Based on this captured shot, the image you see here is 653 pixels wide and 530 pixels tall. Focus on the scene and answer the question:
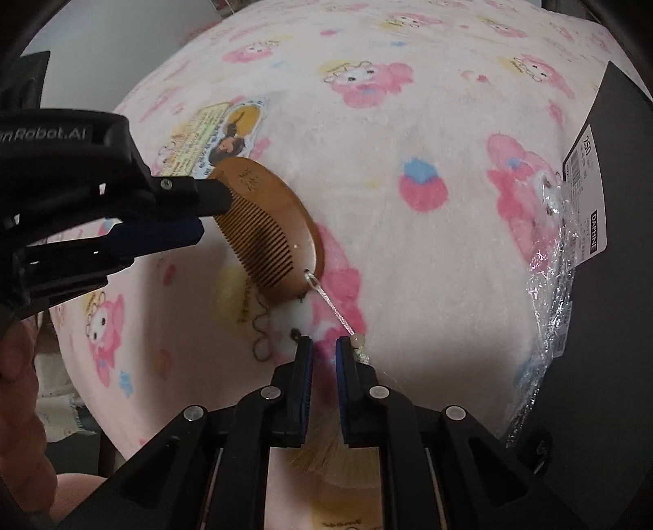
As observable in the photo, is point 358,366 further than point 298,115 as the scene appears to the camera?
No

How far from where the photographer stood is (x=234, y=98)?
19.6cm

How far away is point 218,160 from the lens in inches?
6.62

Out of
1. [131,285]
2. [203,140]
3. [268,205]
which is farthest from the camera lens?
[203,140]

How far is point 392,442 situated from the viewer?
5.4 centimetres

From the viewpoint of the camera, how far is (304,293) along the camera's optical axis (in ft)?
0.40

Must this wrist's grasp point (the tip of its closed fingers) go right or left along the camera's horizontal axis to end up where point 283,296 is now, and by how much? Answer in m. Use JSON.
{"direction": "left", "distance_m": 0.021}

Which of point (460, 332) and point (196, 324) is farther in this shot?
point (196, 324)

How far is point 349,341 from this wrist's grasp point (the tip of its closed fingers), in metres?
0.03

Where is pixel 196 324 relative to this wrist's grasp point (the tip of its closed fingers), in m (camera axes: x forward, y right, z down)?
(0.006, -0.076, -0.009)

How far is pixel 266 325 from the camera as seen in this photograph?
12.3cm

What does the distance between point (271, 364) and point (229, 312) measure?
1.47 inches

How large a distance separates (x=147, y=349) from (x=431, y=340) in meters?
0.18

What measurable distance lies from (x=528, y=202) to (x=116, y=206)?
0.630ft

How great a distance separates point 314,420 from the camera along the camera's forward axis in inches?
4.22

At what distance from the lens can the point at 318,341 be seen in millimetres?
115

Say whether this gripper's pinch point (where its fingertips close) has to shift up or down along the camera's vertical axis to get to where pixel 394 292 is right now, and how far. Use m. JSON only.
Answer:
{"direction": "up", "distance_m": 0.030}

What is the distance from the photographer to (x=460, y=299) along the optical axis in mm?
102

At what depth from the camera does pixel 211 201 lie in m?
0.10

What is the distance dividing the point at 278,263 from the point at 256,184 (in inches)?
2.06

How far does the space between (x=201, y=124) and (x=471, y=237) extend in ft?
0.81

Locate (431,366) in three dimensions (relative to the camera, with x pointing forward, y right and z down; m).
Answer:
(0.098, 0.048, 0.039)

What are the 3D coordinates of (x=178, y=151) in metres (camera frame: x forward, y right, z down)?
(0.191, -0.139, -0.122)

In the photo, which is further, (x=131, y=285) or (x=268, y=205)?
(x=131, y=285)

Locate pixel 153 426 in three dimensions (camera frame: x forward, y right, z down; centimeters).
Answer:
(12.5, -12.0, 10.5)

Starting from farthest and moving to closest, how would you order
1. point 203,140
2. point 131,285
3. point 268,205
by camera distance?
point 203,140, point 131,285, point 268,205

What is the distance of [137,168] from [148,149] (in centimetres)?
23.4
